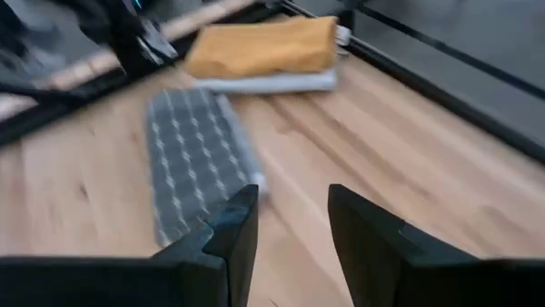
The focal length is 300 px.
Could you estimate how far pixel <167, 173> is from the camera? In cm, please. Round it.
42 centimeters

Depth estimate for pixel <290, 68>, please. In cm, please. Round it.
50 centimeters

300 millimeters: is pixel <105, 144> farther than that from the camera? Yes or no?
Yes

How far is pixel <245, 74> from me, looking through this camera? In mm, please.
518 millimeters

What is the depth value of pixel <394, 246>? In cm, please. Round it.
6 centimeters

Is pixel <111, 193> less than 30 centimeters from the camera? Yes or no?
No

